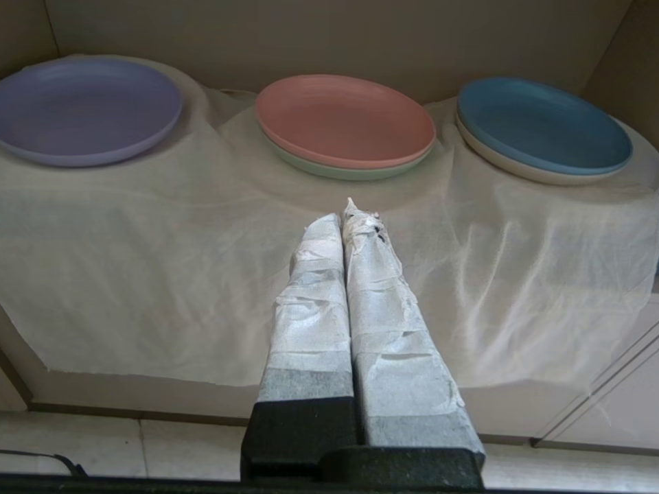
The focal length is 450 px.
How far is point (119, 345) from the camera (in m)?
0.543
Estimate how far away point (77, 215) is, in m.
0.415
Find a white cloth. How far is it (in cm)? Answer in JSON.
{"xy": [206, 274], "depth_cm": 43.1}
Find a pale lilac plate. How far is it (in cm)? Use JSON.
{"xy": [79, 110], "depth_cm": 48.6}
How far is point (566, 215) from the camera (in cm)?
43.9
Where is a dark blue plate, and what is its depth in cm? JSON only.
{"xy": [542, 123], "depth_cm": 53.3}
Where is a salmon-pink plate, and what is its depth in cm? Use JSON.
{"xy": [345, 120], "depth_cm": 51.6}
